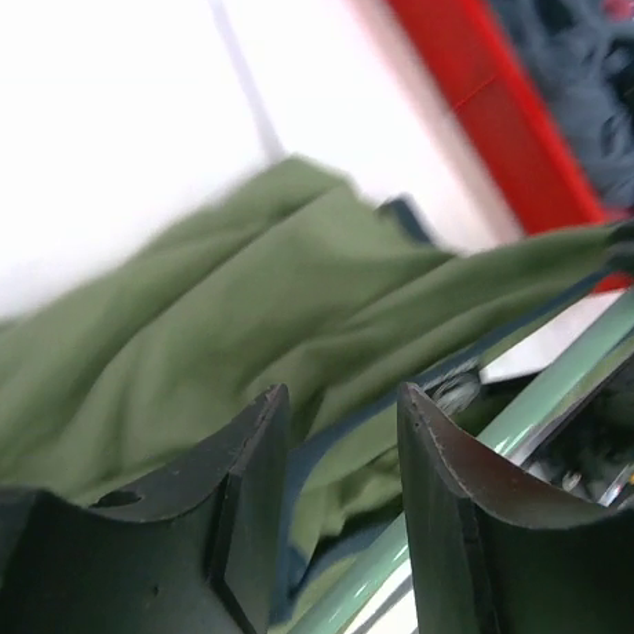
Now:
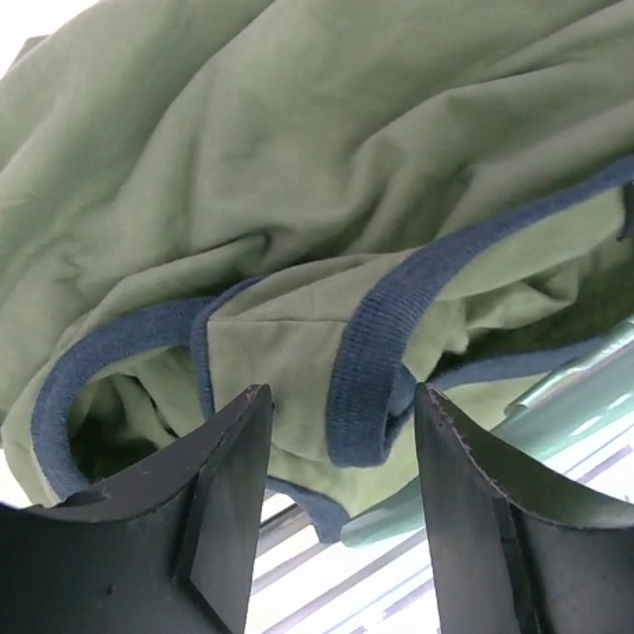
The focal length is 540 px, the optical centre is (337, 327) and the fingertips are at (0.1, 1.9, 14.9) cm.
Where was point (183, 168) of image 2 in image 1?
[116, 410]
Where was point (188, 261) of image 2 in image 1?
[118, 479]
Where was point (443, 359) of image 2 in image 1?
[319, 545]
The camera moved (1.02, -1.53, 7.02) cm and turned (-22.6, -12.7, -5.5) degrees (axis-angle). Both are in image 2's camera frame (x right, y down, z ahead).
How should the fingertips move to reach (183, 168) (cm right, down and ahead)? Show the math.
Match in image 1: (116, 410)
Lens distortion: small
With the camera's turn undone = (116, 410) rotated by (22.6, 12.7, 5.5) degrees = (247, 179)
Disparity in x = 247 - 183 = 64 px
Pixels from centre = 247 - 337 = -90 px
Depth = (focal length · move right - pixels from centre · move ahead) / disparity = (540 · 1.02 - (-90) · 7.02) / 64 = (550.8 - (-631.8)) / 64 = 1182.6 / 64 = 18.5 cm
Right of the camera = (x - centre x) · depth / focal length = (183 - 337) · 18.5 / 540 = -5.3 cm
Down from the camera = (y - centre y) · depth / focal length = (168 - 327) · 18.5 / 540 = -5.4 cm
Offset = (right, down, depth) - fingertips = (-5.3, -5.4, 18.5) - (0.1, 1.9, 14.9) = (-5.4, -7.3, 3.6) cm
Between the fingers? no
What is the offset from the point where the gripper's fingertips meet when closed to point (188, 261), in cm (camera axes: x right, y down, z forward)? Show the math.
Match in image 1: (118, 479)
Lens distortion: small
With the camera's turn undone = (118, 479) rotated by (22.6, 12.7, 5.5) degrees = (250, 244)
Disparity in x = 250 - 188 = 62 px
Pixels from centre = 250 - 337 = -87 px
Depth = (focal length · move right - pixels from centre · move ahead) / disparity = (540 · 1.02 - (-87) · 7.02) / 62 = (550.8 - (-610.74)) / 62 = 1161.54 / 62 = 18.7 cm
Right of the camera = (x - centre x) · depth / focal length = (188 - 337) · 18.7 / 540 = -5.2 cm
Down from the camera = (y - centre y) · depth / focal length = (261 - 327) · 18.7 / 540 = -2.3 cm
Offset = (right, down, depth) - fingertips = (-5.2, -2.3, 18.7) - (0.1, 1.9, 14.9) = (-5.3, -4.2, 3.8) cm
Between the fingers? no
